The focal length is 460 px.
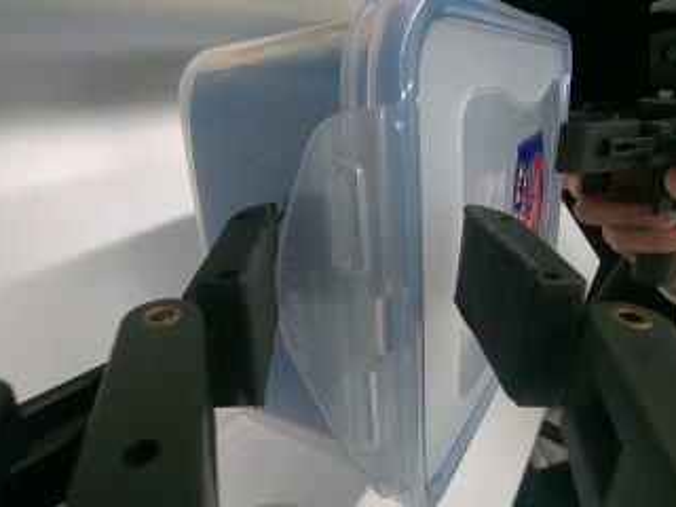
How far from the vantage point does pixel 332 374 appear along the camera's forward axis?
116 mm

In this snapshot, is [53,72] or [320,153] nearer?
[320,153]

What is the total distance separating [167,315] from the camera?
7.5 cm

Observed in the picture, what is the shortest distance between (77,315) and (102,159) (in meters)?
0.06

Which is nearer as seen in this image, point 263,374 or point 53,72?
point 263,374

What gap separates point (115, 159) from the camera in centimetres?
17.5

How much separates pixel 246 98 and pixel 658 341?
0.10 metres

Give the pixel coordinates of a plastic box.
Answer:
(484, 172)

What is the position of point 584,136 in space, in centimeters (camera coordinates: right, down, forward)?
(11.0, -5.3, 20.4)

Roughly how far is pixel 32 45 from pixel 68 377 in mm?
124

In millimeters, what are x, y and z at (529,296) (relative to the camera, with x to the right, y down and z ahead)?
(33, 8, 80)

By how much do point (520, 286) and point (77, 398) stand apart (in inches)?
2.99

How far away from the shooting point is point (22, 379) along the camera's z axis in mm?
127

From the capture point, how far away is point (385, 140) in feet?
0.30

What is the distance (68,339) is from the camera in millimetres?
139

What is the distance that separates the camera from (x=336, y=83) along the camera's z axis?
100 millimetres

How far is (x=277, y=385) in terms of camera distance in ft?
0.47

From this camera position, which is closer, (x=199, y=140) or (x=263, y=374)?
(x=263, y=374)
